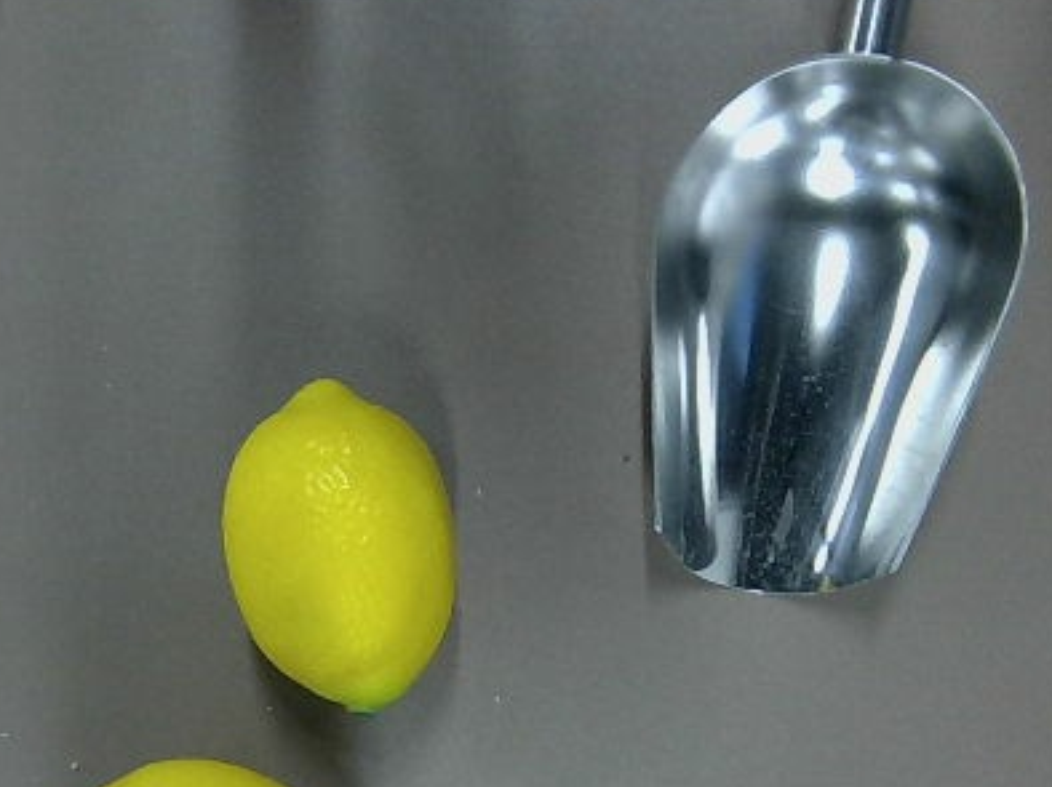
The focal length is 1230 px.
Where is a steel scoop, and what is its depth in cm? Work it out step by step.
Position in the image: (845, 212)
Opposite edges: (711, 580), (908, 61)
Size in pixels = sqrt((908 - 711)^2 + (580 - 61)^2) = 555 px
Real size: about 14.9 cm
Distance from the camera = focal length * real size / size in pixels = 1230 * 14.9 / 555 = 33.0 cm
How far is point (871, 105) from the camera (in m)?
0.33
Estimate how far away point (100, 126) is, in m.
0.39
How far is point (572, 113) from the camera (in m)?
0.38
